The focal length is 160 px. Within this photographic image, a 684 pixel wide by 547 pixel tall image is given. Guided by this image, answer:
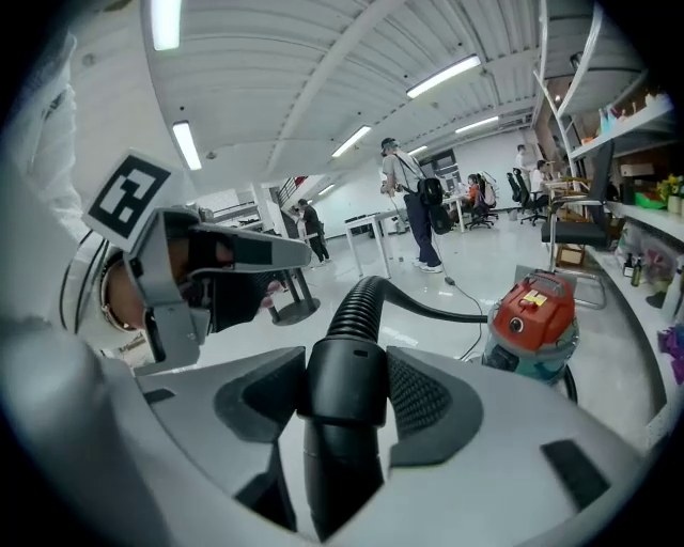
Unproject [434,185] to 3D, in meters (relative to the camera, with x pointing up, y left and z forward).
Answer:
(0.829, -0.881, 1.360)

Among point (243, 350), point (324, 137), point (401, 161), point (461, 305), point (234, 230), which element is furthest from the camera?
point (324, 137)

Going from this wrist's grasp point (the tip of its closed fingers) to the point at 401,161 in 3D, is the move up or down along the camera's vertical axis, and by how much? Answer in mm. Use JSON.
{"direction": "up", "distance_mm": 1204}

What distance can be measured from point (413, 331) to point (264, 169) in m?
4.840

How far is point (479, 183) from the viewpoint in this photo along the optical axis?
2503 mm

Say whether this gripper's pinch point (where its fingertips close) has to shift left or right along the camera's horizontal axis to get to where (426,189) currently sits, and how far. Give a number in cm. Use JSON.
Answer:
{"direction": "right", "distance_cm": 80.2}

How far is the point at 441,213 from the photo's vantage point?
56.11 inches

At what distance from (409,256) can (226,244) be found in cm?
266.7

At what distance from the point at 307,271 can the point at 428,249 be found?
2656mm

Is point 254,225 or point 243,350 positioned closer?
point 243,350

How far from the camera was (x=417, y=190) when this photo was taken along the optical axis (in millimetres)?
1474

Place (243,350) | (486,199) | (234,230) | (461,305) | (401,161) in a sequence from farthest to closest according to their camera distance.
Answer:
(486,199) > (401,161) > (243,350) > (461,305) > (234,230)

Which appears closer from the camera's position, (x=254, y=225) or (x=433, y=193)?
(x=433, y=193)

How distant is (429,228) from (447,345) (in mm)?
1296

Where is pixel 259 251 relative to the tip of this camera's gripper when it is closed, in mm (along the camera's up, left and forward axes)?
(67, 60, 11)

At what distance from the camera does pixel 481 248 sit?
1.873 m

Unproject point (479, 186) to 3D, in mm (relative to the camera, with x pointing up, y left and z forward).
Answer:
(1715, -2770, 2525)

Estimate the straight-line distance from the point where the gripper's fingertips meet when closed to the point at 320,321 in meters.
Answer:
1.414

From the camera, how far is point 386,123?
9.858 feet

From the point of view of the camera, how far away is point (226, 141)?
2040mm

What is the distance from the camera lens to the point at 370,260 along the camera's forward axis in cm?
301.5

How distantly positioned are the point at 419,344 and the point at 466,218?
13.213ft

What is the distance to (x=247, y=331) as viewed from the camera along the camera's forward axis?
1.571 m

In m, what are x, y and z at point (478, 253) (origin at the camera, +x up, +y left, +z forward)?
(0.206, -1.736, 1.741)

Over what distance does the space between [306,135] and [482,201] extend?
3.993 metres

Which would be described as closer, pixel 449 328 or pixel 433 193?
pixel 449 328

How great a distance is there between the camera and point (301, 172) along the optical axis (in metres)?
4.523
